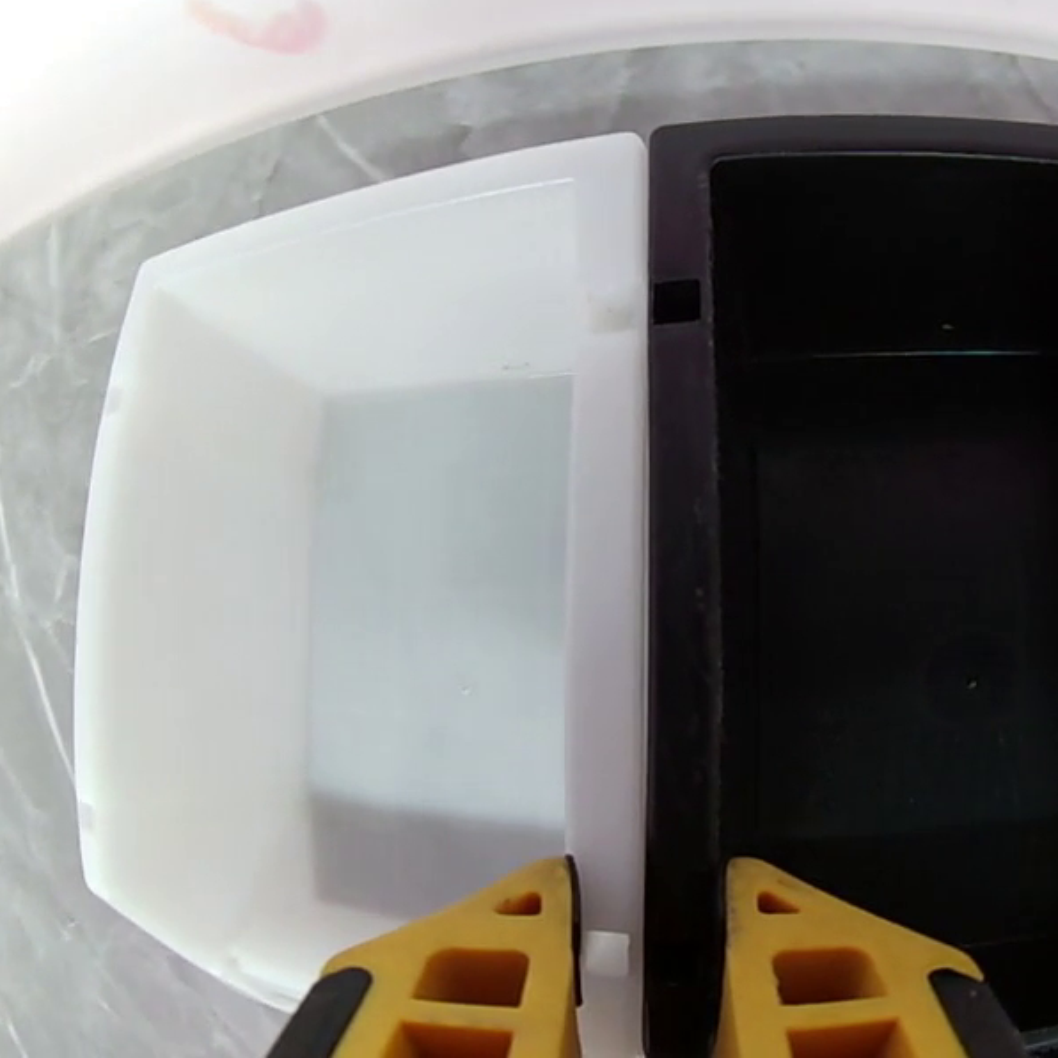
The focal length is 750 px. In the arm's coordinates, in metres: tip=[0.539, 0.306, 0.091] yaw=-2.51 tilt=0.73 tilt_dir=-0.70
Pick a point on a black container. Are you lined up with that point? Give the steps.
Black container: pixel (993, 400)
Where the gripper would land if lowered straight down: (656, 892)
Error right in the image ~ 0.070 m
Error up in the image ~ 0.092 m
Image right, in the arm's axes = (cos(yaw), sin(yaw)) = (cos(-2.51), sin(-2.51)) = (-0.807, -0.590)
Image up, in the arm's axes = (-sin(yaw), cos(yaw)) = (0.590, -0.807)
Move = error right * image right + error up * image up = 0.070 * (-0.807, -0.590) + 0.092 * (0.590, -0.807) = (-0.002, -0.116) m
Target = tip + move = (0.539, 0.306) + (-0.002, -0.116) = (0.537, 0.190) m
Distance to move = sqrt((-0.002)**2 + (-0.116)**2) = 0.116 m
Lined up (within 0.02 m)? 0.116 >= 0.02, so no
